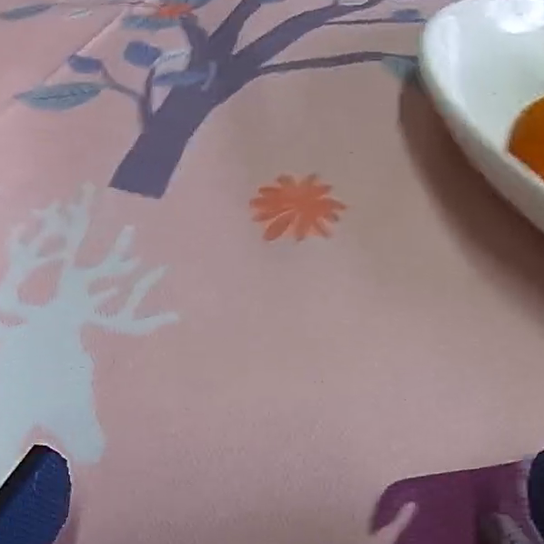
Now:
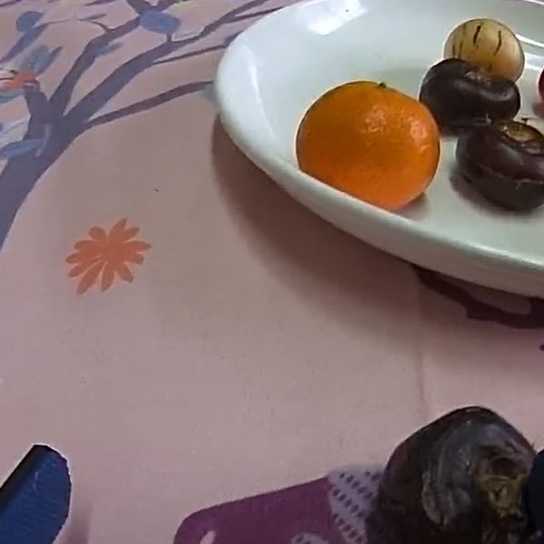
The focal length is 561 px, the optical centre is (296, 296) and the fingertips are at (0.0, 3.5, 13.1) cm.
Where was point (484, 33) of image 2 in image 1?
out of view
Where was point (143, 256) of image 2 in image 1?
[338, 216]
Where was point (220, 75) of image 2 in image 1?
[427, 54]
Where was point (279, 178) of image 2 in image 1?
[489, 169]
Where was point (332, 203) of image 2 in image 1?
out of view
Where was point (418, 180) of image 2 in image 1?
out of view
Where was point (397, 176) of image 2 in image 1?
out of view
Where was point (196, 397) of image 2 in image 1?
[397, 367]
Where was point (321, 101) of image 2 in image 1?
[539, 105]
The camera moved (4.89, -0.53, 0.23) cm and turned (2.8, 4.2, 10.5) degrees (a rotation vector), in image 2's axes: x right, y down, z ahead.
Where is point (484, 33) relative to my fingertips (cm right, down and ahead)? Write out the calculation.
In image 1: out of view, so can't triangulate
Estimated depth ≈ 23.3 cm
Right of the camera ≈ 8.9 cm
Down from the camera ≈ -12.4 cm
Offset = (right, down, depth) - fingertips = (8.9, -12.4, 23.3) - (0.0, 3.5, 13.1) = (8.9, -15.9, 10.2) cm
Between the fingers? no
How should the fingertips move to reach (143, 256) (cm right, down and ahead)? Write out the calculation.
In image 1: (338, 216)
Lens distortion: small
Corrected for the turn = (338, 216) rotated by (-2.8, -4.2, -10.5) degrees = (284, 241)
Parallax in x = 284 - 143 = 141 px
Pixels from centre = 284 - 296 = -12 px
Depth = (focal length × move right - pixels from centre × move ahead) / parallax = (561 × 4.89 - (-12) × 0.23) / 141 = (2743.29 - (-2.76)) / 141 = 2746.05 / 141 = 19.5 cm
Right of the camera = (x - centre x) × depth / focal length = (143 - 296) × 19.5 / 561 = -5.3 cm
Down from the camera = (y - centre y) × depth / focal length = (256 - 296) × 19.5 / 561 = -1.4 cm
Offset = (right, down, depth) - fingertips = (-5.3, -1.4, 19.5) - (0.0, 3.5, 13.1) = (-5.3, -4.9, 6.4) cm
Between the fingers? no
